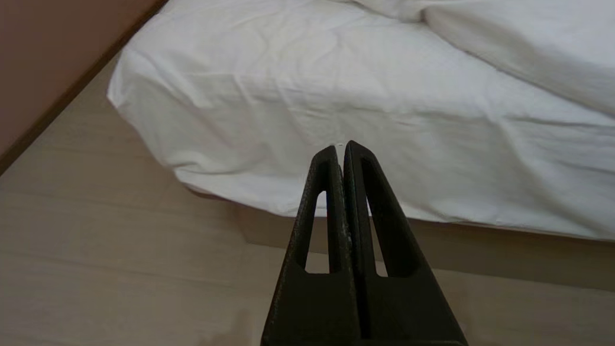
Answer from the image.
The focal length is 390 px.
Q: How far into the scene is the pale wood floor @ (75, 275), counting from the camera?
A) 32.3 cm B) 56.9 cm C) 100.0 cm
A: C)
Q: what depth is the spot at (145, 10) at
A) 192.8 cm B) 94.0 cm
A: A)
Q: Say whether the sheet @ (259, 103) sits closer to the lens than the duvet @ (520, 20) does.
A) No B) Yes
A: A)
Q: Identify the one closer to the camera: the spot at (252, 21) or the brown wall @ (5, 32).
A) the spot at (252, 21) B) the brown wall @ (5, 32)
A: A)
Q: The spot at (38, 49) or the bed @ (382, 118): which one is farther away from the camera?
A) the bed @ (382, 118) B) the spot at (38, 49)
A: B)
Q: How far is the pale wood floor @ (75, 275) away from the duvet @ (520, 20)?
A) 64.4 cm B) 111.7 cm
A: B)
